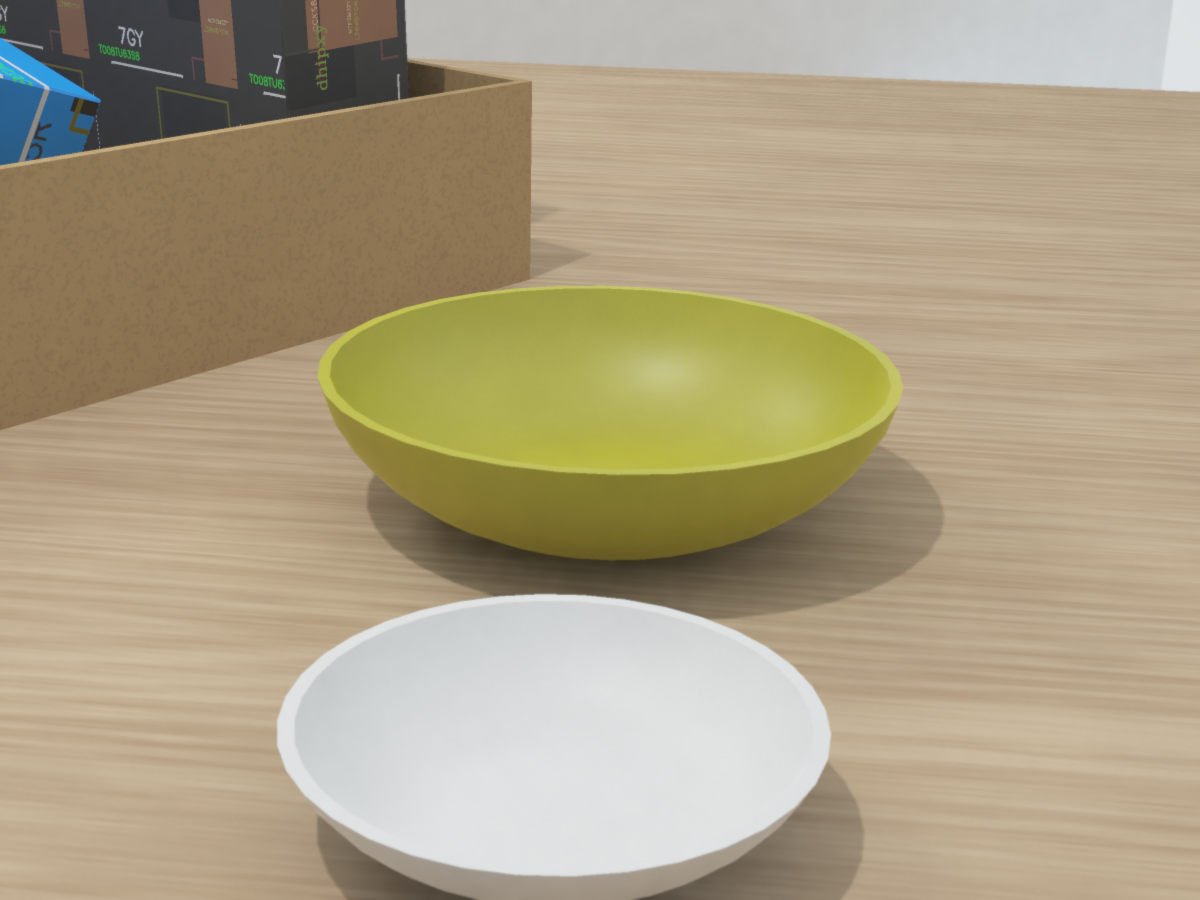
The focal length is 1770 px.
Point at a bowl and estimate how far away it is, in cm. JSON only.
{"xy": [609, 413], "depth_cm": 51.1}
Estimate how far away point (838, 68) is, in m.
4.96
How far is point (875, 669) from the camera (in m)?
0.39
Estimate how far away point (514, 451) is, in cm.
49.3
